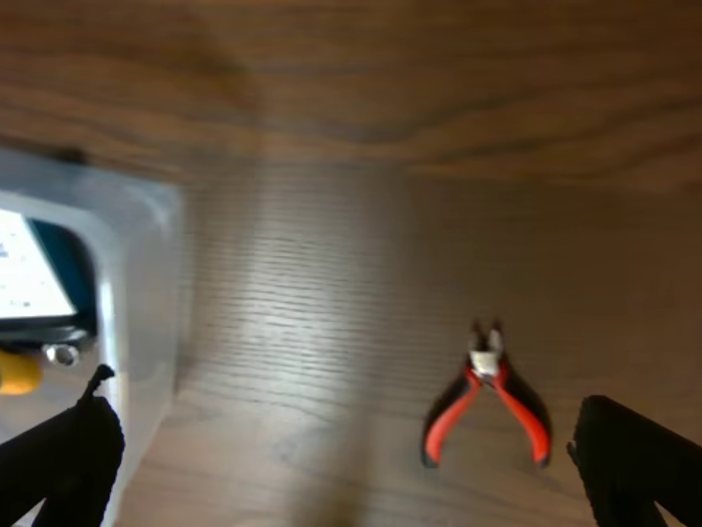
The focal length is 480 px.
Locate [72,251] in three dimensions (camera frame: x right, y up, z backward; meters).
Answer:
(-0.174, 0.008, -0.292)

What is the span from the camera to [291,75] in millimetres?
250

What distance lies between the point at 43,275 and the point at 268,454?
0.194 metres

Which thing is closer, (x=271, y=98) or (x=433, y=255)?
(x=271, y=98)

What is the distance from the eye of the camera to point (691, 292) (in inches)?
10.64

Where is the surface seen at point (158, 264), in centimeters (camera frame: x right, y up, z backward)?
(-12.2, 0.0, -29.9)

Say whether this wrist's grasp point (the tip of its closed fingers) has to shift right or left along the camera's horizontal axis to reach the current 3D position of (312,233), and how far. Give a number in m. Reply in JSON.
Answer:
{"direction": "left", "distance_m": 0.021}

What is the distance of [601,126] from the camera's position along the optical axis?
0.800 feet

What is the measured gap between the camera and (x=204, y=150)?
26.9cm

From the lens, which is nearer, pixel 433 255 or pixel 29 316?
pixel 433 255

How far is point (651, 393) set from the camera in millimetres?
296

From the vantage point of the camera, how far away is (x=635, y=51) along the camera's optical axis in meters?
0.230

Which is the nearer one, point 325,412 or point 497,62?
point 497,62

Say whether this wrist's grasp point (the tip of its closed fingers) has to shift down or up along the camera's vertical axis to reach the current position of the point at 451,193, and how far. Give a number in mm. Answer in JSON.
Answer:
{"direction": "up", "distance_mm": 73}

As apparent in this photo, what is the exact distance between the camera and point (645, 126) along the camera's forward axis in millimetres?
241

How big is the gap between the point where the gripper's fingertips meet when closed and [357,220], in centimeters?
19.0

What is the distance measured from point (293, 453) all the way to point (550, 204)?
0.793 ft

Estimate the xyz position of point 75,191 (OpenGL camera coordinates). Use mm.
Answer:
(-168, 44, -286)

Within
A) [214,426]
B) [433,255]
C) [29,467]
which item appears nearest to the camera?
[29,467]

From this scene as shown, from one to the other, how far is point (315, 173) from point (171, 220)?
0.094 metres

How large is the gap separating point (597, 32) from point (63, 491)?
27.0 cm

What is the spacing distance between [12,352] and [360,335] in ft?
0.799

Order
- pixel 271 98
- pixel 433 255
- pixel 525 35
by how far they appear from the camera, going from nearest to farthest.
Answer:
pixel 525 35
pixel 271 98
pixel 433 255

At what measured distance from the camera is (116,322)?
21.3 centimetres

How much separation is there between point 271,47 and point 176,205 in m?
0.107

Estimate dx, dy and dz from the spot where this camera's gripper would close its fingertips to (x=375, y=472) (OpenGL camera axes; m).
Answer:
(0.019, -0.116, -0.247)

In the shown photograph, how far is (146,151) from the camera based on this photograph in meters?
0.272
